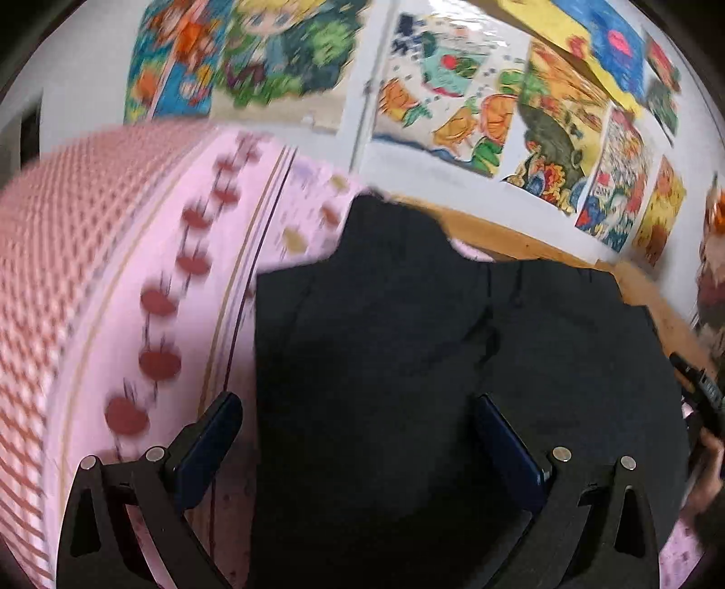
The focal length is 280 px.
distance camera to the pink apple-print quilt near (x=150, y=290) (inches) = 3.7
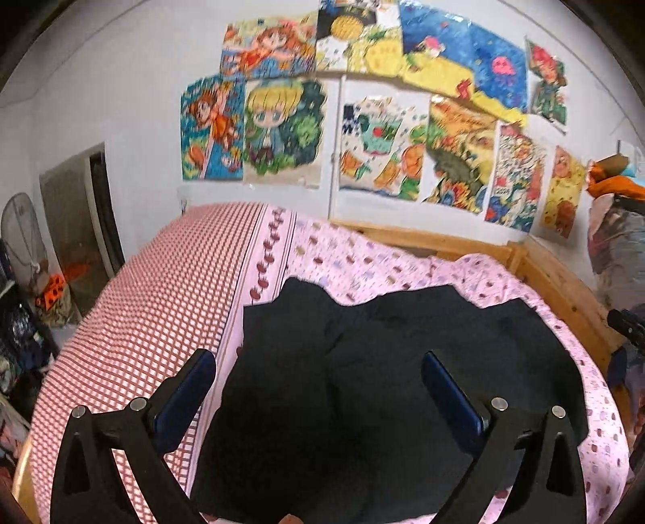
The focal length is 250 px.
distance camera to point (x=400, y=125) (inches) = 24.0
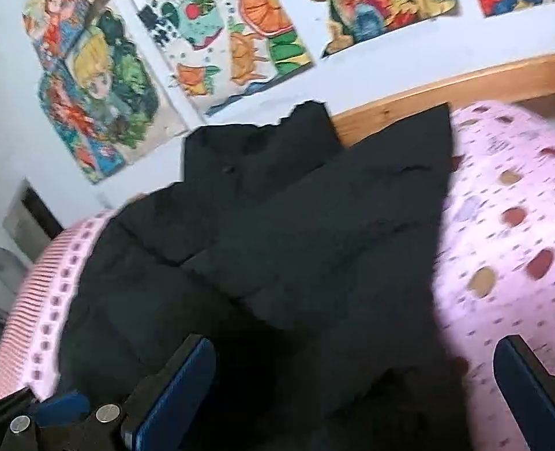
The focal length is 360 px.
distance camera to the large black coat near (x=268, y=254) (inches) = 11.6
